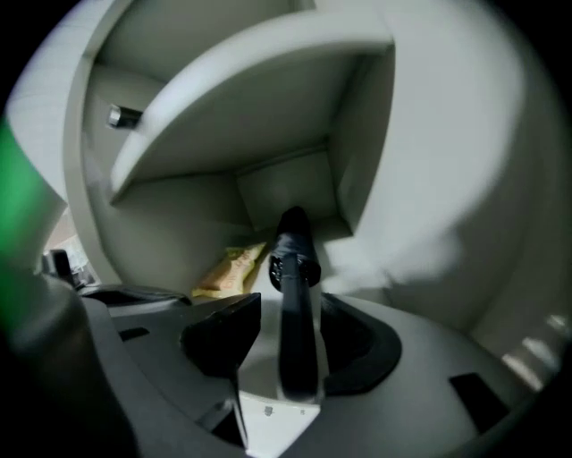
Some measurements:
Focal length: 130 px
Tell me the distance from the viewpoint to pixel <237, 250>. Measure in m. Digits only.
0.294

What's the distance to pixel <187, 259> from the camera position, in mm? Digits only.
206

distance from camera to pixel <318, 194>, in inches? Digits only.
14.7

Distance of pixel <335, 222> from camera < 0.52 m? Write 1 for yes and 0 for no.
1

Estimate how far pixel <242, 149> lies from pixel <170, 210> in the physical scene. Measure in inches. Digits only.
6.5

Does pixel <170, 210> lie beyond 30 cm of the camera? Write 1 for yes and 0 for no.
0

